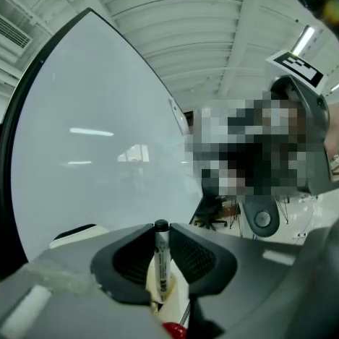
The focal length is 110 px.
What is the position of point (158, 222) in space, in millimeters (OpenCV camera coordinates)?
(-10, 52, 100)

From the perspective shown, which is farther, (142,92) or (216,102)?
(216,102)

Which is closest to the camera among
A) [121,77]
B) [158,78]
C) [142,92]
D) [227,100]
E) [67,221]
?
[67,221]

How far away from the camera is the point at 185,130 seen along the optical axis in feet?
2.986

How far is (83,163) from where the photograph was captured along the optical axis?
4.87 inches

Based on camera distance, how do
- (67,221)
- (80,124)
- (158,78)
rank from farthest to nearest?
(158,78)
(80,124)
(67,221)

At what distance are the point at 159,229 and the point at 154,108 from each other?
1.473 ft

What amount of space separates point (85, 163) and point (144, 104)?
12.29 inches

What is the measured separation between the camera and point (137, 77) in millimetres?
334

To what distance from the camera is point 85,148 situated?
13.0 centimetres

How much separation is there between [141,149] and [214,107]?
2789mm

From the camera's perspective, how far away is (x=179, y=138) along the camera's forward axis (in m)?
0.682

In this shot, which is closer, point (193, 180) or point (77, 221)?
point (77, 221)

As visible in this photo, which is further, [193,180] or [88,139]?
[193,180]

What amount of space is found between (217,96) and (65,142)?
300.2 cm

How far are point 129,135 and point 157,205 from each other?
19.5 centimetres

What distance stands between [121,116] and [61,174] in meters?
0.183

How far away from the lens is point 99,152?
0.152m

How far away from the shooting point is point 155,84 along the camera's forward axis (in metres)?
0.514

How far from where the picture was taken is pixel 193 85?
1866mm

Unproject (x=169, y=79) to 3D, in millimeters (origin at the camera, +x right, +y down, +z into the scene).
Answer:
(37, -1585, 1608)

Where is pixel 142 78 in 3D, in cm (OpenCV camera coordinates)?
(-10.4, -38.8, 37.2)

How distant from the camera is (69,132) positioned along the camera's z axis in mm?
107
